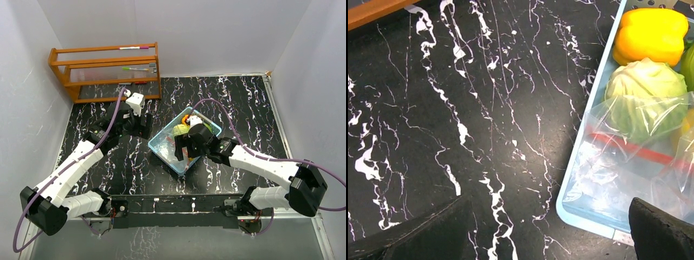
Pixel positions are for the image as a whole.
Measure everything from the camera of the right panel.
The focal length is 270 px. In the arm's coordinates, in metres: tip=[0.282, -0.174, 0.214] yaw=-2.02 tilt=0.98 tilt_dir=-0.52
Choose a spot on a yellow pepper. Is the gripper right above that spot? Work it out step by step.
Yellow pepper: pixel (651, 35)
Going straight down, the gripper lands at: (534, 196)
Error right in the picture ≈ 0.130 m
Error up in the picture ≈ 0.188 m
Picture right, in the arm's axes = (cos(yaw), sin(yaw)) = (cos(-2.02), sin(-2.02)) = (-0.434, -0.901)
Picture up, in the arm's axes = (-sin(yaw), cos(yaw)) = (0.901, -0.434)
Move = error right × picture right + error up × picture up = 0.130 × (-0.434, -0.901) + 0.188 × (0.901, -0.434) = (0.113, -0.199) m
Goal = tip + move = (0.282, -0.174) + (0.113, -0.199) = (0.395, -0.373) m
Length of the move = √(0.113² + (-0.199)²) = 0.229 m
Lined up (within 0.02 m)? 0.229 ≥ 0.02, so no
